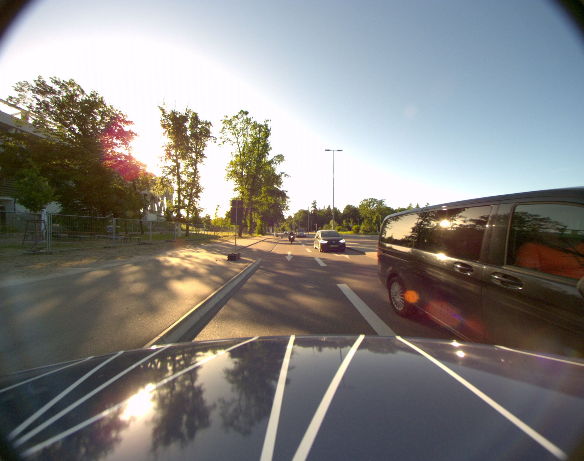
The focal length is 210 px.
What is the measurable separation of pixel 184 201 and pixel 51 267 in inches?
892

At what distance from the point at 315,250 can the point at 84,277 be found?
42.6 feet

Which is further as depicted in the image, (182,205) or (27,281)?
(182,205)

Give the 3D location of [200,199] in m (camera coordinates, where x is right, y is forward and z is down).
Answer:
(-15.65, 34.58, -5.56)

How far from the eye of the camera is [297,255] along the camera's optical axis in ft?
44.7

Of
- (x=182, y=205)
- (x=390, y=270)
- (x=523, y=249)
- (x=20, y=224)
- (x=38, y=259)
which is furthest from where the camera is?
(x=20, y=224)

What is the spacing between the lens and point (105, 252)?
11910 millimetres

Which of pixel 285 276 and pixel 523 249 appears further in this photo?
pixel 285 276

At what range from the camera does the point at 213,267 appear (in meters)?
8.67

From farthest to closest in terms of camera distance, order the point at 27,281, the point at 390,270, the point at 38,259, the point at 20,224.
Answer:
the point at 20,224 → the point at 38,259 → the point at 27,281 → the point at 390,270

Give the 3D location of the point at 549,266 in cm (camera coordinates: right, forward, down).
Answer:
(229, 184, 30)

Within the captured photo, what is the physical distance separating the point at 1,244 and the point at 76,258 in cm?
1208

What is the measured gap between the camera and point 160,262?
31.3 feet

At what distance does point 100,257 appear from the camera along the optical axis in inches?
409

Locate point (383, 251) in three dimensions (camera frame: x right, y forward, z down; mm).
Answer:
(1784, 4061, 377)

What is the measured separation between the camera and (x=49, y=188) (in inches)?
531

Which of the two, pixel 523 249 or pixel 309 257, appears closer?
pixel 523 249

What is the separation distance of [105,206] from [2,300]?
28110 mm

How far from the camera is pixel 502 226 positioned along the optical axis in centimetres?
186

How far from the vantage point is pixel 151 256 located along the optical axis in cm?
1140

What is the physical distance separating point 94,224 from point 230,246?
21290 mm

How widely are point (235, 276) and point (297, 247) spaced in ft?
43.1

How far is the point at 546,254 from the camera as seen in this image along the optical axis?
2706 millimetres
